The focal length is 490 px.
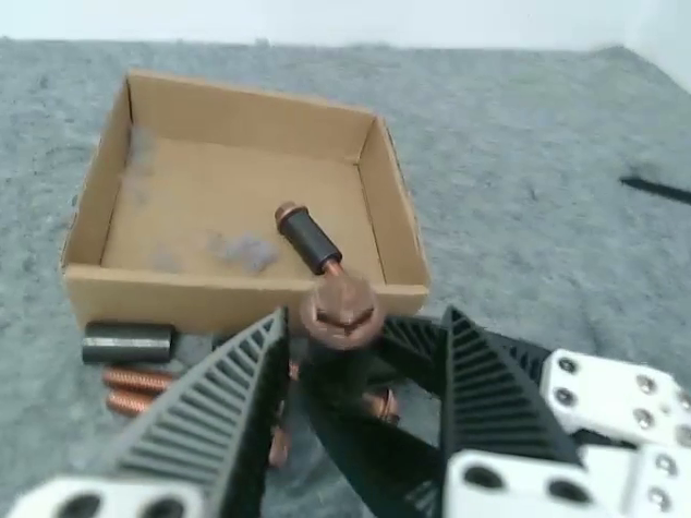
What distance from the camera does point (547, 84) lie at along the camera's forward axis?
1.887 ft

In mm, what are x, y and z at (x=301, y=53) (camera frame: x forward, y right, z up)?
(495, -44, 205)

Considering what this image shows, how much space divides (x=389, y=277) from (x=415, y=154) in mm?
160

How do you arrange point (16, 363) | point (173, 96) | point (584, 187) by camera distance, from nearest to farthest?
1. point (16, 363)
2. point (173, 96)
3. point (584, 187)

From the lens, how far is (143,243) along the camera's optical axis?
272 mm

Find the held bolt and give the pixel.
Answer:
(339, 311)

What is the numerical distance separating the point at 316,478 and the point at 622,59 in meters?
0.72

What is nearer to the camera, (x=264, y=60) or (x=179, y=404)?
(x=179, y=404)

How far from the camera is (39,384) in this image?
0.21m

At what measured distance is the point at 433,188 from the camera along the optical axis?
15.43 inches

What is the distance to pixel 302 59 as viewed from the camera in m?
0.49

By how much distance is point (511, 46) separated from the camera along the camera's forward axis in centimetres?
62.1

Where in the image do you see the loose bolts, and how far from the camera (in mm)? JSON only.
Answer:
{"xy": [132, 390], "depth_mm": 212}

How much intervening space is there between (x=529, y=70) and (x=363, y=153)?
0.34m

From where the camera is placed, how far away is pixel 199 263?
0.27 metres

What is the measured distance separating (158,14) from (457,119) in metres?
0.28

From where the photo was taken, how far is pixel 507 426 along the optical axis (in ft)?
0.29

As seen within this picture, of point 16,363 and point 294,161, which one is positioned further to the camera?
point 294,161

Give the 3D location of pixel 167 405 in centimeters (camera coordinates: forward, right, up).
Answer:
(9.3, -3.4, -2.8)
